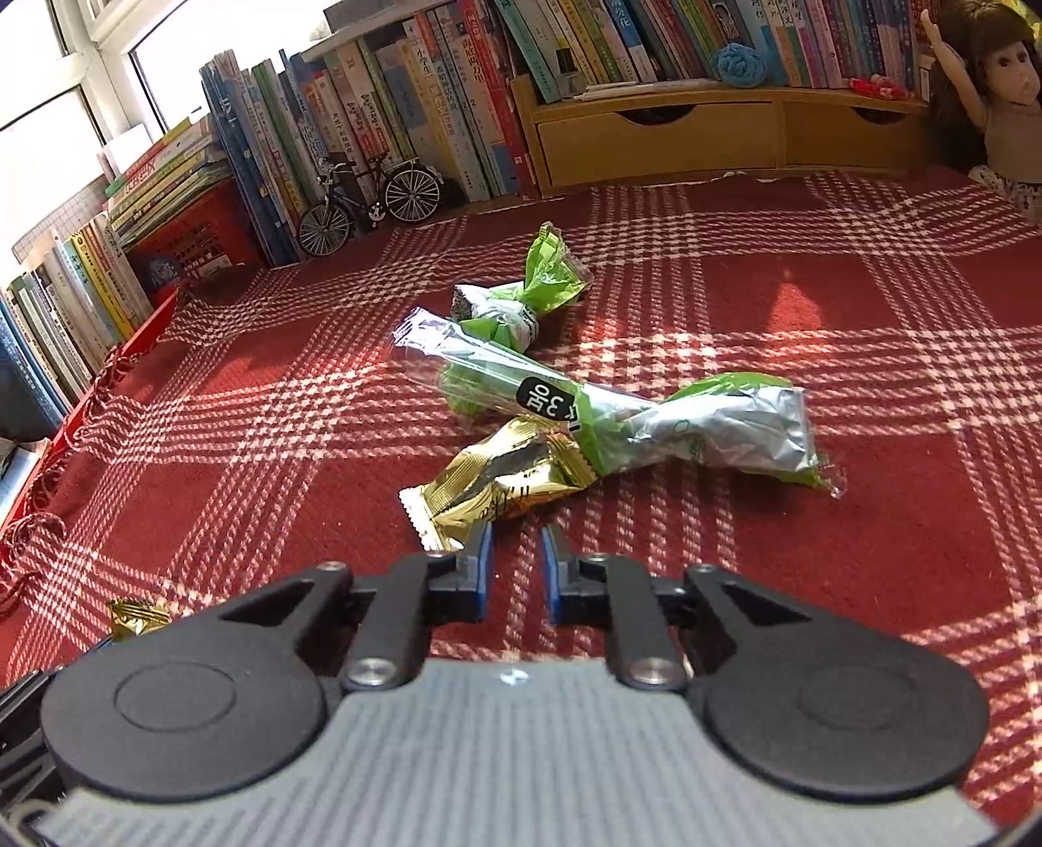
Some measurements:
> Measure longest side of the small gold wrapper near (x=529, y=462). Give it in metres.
0.074 metres
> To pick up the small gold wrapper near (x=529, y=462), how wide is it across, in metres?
0.034 metres
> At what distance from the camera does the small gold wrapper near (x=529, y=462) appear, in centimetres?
19.3 centimetres
